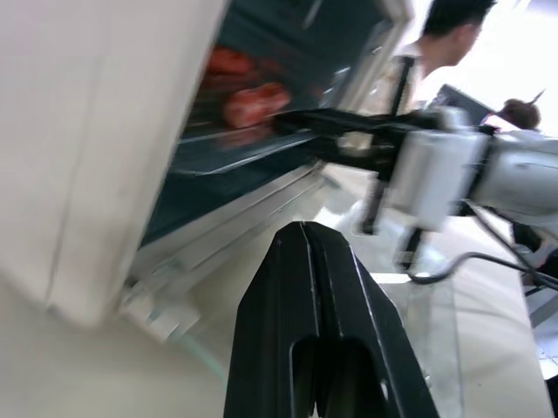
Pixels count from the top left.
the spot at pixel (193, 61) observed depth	0.08 m
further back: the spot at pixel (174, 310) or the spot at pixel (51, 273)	The spot at pixel (174, 310)
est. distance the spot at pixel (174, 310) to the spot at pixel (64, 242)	0.05 m
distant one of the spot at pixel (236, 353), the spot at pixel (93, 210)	The spot at pixel (93, 210)
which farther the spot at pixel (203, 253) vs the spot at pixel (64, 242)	The spot at pixel (203, 253)
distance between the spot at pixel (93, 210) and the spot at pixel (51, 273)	0.04 m
